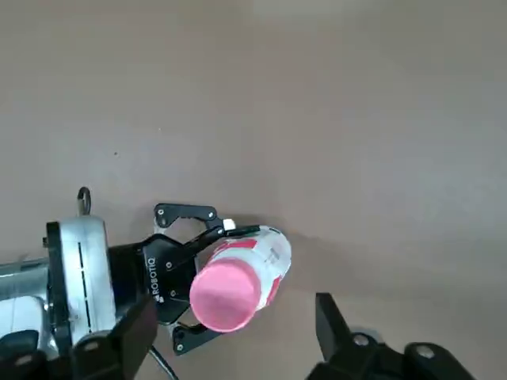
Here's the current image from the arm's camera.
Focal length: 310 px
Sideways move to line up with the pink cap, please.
0.008 metres left
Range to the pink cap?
approx. 0.175 metres
